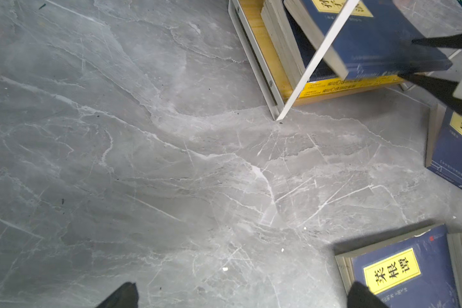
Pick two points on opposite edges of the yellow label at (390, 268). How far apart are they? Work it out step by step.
Actual span ≈ 3.2 cm
Edge pixels: (386, 258), (397, 284)
Span in pixels = √((397 - 386)² + (284 - 258)²) = 28 px
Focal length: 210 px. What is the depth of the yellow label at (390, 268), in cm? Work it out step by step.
Distance from the camera = focal length × actual span / span in pixels = 210 × 3.2 / 28 = 24.0 cm
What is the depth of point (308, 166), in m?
0.298
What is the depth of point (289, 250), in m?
0.254
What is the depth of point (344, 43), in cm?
23.5
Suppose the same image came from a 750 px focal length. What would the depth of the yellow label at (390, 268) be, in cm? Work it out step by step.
Distance from the camera = focal length × actual span / span in pixels = 750 × 3.2 / 28 = 85.7 cm
